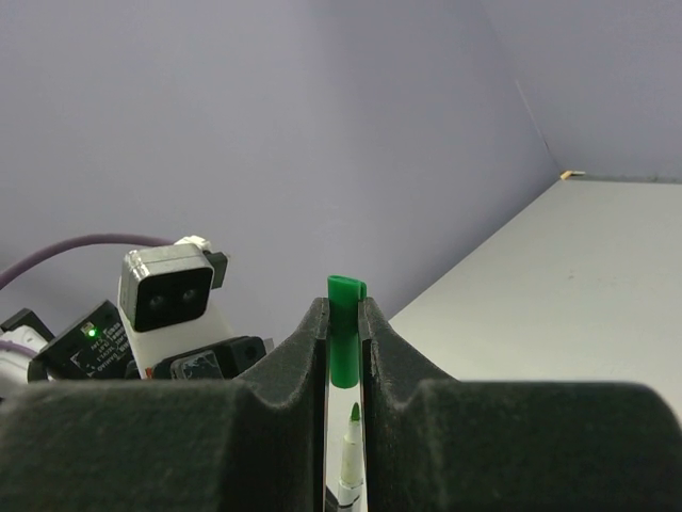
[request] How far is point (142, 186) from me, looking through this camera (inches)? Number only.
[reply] 25.2
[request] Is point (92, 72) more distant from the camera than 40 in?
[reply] no
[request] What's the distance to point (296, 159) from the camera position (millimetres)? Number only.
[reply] 700
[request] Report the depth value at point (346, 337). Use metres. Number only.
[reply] 0.150
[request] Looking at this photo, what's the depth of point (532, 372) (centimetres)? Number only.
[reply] 48.7
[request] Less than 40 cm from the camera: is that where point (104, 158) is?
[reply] no
